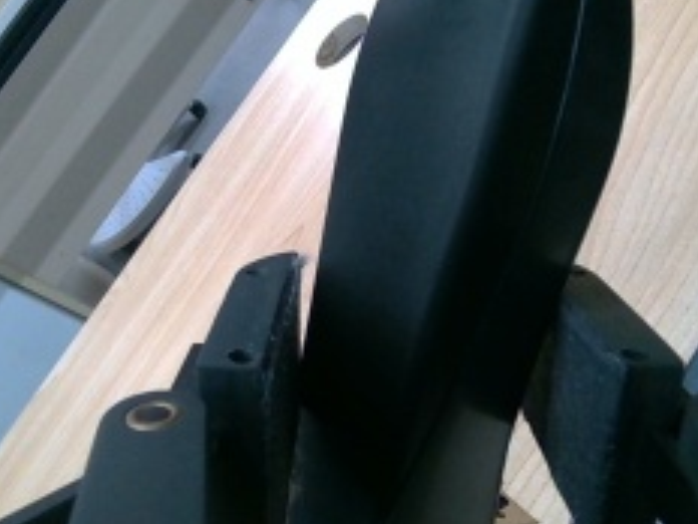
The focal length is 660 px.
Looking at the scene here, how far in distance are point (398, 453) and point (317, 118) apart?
0.386 m

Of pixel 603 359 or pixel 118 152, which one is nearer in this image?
pixel 603 359

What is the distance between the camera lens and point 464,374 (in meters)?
0.079

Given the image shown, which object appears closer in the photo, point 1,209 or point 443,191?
point 443,191

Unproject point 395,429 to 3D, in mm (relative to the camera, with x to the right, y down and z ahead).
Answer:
(6, 20, 79)

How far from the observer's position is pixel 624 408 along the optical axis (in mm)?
73

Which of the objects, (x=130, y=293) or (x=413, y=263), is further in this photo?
(x=130, y=293)

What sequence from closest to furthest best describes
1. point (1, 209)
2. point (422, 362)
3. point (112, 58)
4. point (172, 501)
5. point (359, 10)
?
point (172, 501)
point (422, 362)
point (359, 10)
point (1, 209)
point (112, 58)

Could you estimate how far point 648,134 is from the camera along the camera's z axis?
0.260 metres

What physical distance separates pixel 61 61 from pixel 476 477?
1514mm

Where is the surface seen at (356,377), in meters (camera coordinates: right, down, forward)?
(0.001, 0.015, 0.083)

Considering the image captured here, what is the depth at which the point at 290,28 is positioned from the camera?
2.073m

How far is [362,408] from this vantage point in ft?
0.270

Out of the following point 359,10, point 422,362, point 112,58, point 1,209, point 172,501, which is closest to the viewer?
point 172,501

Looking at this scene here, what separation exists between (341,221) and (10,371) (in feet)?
4.906

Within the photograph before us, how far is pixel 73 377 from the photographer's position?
19.29 inches

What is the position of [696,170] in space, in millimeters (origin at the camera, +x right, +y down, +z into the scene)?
(127, -33, 239)

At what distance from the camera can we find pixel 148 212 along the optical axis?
76.95 inches

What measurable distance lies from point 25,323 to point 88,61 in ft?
1.907

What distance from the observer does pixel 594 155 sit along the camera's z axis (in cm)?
7.7

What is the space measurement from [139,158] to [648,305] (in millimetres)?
1461

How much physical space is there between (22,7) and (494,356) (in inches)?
46.04

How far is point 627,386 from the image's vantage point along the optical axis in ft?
0.236
